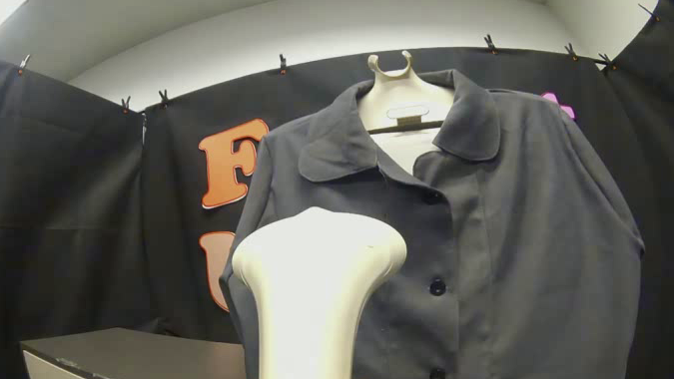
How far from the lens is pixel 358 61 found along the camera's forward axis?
1.228 metres

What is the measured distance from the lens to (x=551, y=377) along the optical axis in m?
0.214

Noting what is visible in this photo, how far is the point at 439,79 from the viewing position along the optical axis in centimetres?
41.7

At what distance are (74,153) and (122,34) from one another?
2310mm

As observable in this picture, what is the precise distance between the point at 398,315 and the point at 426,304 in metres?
0.030

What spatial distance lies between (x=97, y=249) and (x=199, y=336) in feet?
1.761

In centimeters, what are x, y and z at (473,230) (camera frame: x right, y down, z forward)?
(13.6, 4.1, 30.2)

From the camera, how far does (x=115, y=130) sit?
3.806ft

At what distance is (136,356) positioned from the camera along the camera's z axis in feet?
1.436

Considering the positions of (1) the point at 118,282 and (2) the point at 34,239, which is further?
(1) the point at 118,282

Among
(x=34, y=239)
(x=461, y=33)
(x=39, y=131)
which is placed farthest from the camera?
(x=461, y=33)

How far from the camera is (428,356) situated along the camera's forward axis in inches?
10.32

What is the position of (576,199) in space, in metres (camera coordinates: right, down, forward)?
(0.255, -0.004, 0.280)

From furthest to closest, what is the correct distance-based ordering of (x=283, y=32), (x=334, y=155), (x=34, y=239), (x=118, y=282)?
1. (x=283, y=32)
2. (x=118, y=282)
3. (x=34, y=239)
4. (x=334, y=155)

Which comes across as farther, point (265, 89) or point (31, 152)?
point (265, 89)

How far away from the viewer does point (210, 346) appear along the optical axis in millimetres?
536

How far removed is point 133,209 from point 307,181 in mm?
1101

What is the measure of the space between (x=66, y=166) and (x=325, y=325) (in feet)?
4.009

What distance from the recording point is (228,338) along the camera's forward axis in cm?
100.2

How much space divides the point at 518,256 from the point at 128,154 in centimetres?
143.8

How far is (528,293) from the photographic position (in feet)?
0.852

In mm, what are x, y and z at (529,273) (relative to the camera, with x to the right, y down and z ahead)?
(190, 82, 268)

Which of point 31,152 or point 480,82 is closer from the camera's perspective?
point 31,152
